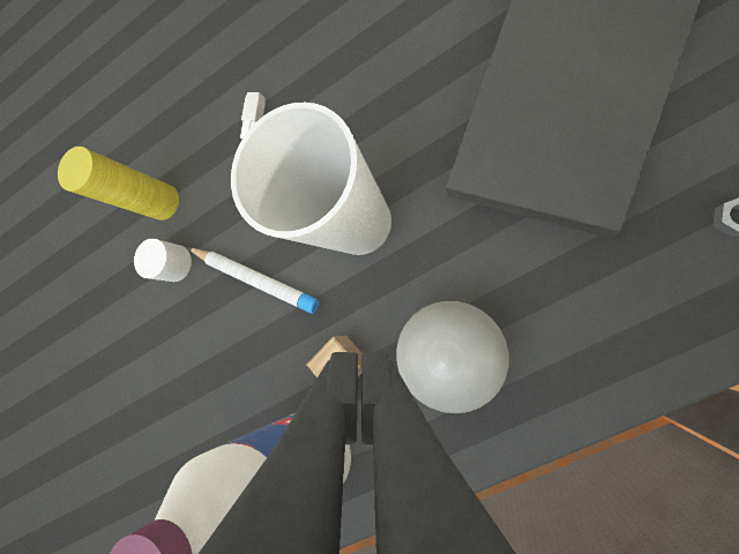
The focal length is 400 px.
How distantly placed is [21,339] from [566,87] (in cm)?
53.1

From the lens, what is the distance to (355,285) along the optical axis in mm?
302

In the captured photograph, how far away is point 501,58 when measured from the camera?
0.879ft

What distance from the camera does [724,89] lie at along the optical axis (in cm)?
24.6

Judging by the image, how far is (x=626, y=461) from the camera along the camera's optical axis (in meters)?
0.897

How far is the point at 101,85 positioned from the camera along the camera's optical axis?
409mm

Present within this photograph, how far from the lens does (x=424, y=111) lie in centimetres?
30.2

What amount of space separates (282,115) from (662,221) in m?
0.237

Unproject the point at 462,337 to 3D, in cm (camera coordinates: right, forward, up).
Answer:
(5.0, 21.3, -3.3)

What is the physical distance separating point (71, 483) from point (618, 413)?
450mm

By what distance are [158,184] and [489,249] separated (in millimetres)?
280

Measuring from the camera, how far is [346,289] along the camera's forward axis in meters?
0.303

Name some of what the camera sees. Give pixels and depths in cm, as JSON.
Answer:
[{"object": "marker", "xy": [259, 281], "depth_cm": 31.3}, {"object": "bottle", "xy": [206, 494], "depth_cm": 17.8}, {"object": "plug", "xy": [252, 111], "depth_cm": 33.5}, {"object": "cup", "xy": [308, 181], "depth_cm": 26.6}, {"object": "box", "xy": [570, 109], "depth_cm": 25.1}, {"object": "nut", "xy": [725, 219], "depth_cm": 22.9}]

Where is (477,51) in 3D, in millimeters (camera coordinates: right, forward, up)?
(80, 295, 168)

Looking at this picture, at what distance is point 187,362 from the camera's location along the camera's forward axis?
0.338 meters

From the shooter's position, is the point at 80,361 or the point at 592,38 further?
the point at 80,361

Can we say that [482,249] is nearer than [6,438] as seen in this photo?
Yes

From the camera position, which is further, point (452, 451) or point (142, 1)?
point (142, 1)
